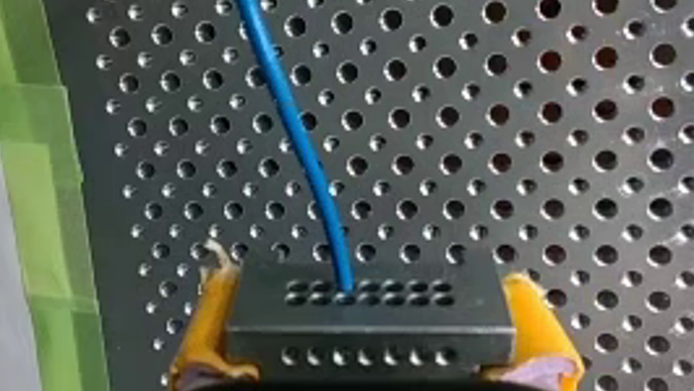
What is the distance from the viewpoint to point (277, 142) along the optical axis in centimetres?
33.9

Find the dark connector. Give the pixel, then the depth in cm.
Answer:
(369, 321), 11.0 cm

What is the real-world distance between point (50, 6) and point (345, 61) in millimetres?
134

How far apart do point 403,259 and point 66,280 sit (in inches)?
6.78

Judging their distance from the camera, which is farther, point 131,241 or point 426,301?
point 131,241

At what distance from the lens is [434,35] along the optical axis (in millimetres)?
307

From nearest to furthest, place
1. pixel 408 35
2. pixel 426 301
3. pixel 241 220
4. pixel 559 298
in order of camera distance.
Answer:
pixel 426 301
pixel 408 35
pixel 559 298
pixel 241 220

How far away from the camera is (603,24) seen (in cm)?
29.0

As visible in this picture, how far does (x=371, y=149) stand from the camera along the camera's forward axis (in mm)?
330

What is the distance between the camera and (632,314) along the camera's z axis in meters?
0.326

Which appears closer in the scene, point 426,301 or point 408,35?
point 426,301

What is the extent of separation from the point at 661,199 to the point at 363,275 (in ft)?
0.742

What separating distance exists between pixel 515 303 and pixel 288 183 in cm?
23.1

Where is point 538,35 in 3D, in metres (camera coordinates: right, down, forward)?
(0.073, -0.061, 0.297)

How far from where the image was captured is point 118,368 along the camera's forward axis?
1.330ft

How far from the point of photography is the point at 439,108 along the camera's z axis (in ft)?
1.037

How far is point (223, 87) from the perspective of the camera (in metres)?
0.336

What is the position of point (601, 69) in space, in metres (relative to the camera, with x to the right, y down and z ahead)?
(0.096, -0.048, 0.296)
